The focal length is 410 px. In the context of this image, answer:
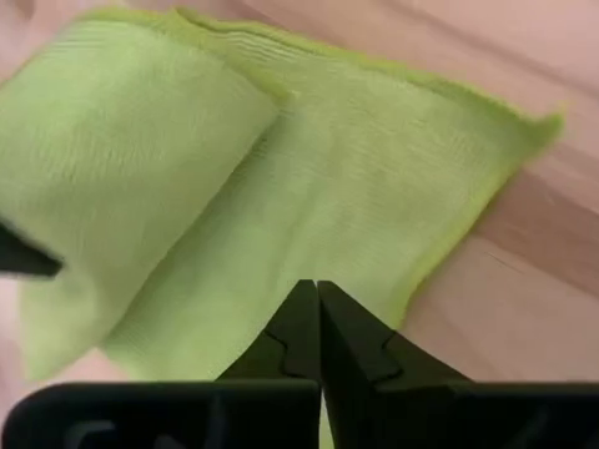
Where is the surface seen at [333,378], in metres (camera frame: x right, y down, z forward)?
(0.007, 0.031, 0.082)

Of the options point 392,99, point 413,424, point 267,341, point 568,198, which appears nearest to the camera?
point 413,424

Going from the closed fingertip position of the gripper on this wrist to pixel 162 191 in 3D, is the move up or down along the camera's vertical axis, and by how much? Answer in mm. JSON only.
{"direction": "up", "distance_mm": 30}

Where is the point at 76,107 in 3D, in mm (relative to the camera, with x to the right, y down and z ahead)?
(-62, -32, 108)

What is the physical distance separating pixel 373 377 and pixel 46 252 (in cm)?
10.3

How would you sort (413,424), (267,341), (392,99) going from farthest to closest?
(392,99) > (267,341) > (413,424)

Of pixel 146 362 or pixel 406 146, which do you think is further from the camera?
pixel 146 362

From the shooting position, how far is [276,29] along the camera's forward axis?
156 millimetres

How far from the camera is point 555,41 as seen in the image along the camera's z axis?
0.380 ft

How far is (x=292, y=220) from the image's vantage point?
0.148m

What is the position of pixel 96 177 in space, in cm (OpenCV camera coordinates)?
(-5.7, -1.3, 11.0)

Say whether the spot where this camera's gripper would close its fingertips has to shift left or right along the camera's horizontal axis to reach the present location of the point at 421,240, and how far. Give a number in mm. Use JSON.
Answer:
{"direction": "right", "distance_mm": 32}

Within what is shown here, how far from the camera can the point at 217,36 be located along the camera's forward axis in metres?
0.160

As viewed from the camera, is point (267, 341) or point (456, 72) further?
point (456, 72)

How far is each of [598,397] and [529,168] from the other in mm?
96

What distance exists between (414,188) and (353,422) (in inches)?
3.14

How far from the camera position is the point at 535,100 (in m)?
0.118

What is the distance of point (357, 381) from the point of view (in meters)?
0.067

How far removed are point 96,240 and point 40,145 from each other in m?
0.031

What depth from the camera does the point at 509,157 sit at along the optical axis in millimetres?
120

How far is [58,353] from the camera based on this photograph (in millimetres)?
144

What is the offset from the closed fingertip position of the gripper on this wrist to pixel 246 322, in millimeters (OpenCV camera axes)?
(-27, 19, 46)

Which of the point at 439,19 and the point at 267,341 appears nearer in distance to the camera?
the point at 267,341

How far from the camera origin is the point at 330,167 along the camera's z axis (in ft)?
0.466

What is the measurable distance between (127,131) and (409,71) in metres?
0.090

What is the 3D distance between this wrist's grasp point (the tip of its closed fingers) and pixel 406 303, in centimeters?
3.6

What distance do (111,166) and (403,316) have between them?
100mm
